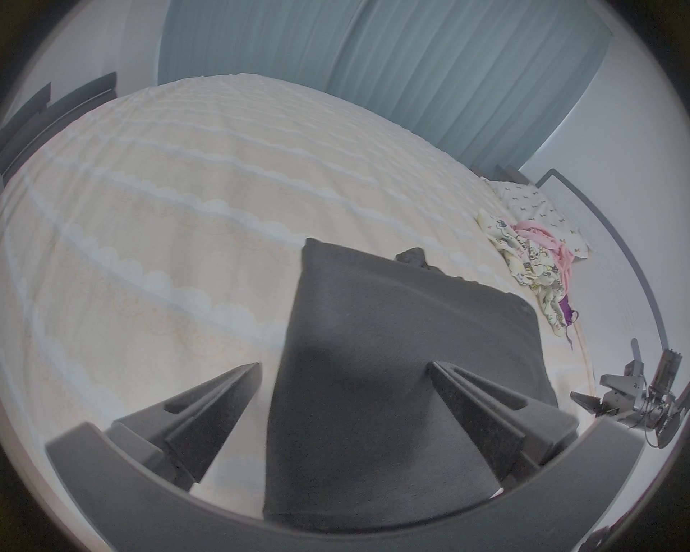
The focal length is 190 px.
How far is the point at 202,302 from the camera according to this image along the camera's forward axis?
0.306ft

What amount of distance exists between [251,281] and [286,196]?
0.322ft

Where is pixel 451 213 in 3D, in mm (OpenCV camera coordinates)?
(203, -118, 314)

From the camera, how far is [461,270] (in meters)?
0.219

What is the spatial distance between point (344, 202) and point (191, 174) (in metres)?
0.164

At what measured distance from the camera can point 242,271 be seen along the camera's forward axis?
4.48 inches

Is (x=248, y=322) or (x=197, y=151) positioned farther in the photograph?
(x=197, y=151)

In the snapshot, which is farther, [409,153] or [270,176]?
[409,153]

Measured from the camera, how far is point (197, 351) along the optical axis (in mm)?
79

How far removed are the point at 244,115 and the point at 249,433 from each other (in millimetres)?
444

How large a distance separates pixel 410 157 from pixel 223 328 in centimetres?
54.5

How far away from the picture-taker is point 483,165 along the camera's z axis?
1.212 metres

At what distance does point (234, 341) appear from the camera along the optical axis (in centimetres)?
9.0

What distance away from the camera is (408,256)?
160 mm

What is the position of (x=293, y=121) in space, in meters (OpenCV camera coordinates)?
(-0.100, -0.306, 0.298)

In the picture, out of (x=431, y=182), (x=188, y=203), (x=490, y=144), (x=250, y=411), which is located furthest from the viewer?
(x=490, y=144)

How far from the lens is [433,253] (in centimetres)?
21.1

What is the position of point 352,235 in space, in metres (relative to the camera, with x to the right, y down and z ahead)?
(0.008, -0.038, 0.173)

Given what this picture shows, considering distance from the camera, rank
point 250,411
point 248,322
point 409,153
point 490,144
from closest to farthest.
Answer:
1. point 250,411
2. point 248,322
3. point 409,153
4. point 490,144

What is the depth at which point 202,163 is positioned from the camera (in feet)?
0.499

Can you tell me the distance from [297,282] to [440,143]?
163.0 cm

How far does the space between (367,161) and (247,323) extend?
317mm

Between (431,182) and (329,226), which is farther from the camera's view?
(431,182)
